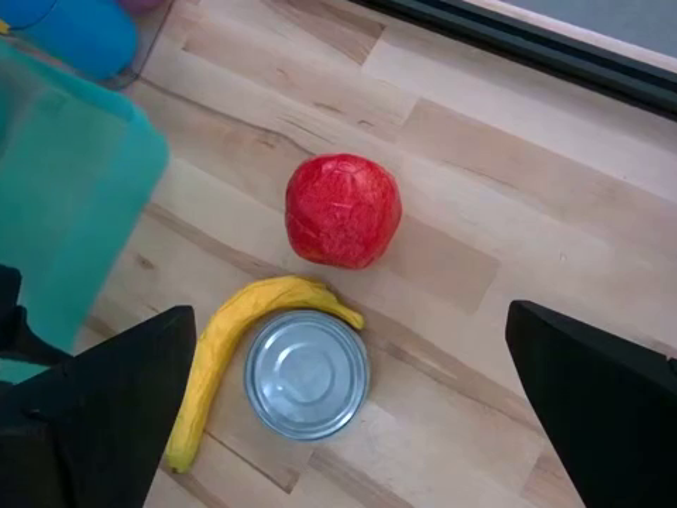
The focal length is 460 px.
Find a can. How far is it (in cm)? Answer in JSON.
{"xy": [308, 359], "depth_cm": 31.2}
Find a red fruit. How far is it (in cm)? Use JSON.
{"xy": [344, 209], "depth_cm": 27.7}
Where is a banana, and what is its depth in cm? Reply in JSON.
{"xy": [291, 291], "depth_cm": 32.3}
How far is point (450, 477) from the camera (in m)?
0.306
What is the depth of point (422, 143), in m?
0.349
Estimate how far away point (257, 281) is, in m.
0.334
